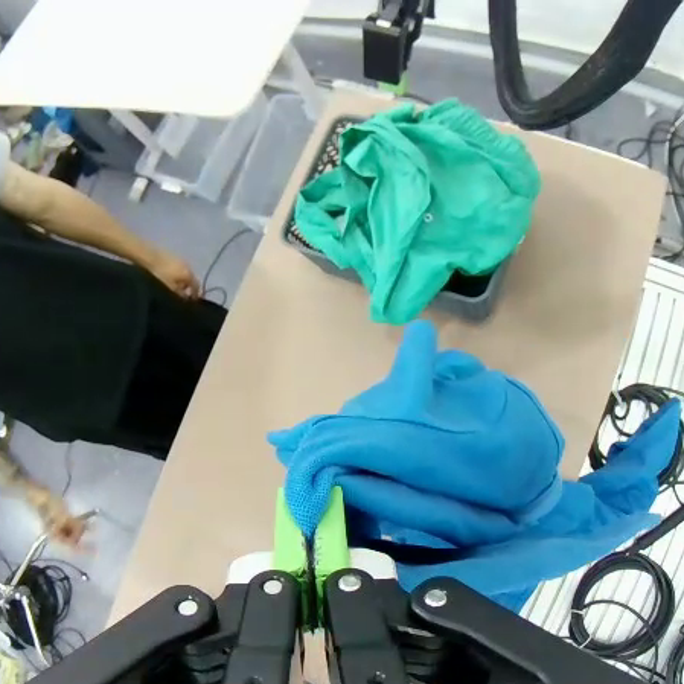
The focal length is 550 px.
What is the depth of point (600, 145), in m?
1.653
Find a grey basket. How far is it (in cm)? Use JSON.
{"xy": [466, 297], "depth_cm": 65.3}
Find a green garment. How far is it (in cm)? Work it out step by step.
Location: (428, 197)
Edge pixels: (358, 125), (484, 273)
Size in pixels = sqrt((484 - 358)**2 + (273 - 125)**2) = 194 px
Physical size ~ 22.4 cm
Depth = focal length * physical size / size in pixels = 550 * 22.4 / 194 = 63.5 cm
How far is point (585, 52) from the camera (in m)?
1.635
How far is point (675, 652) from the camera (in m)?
0.678
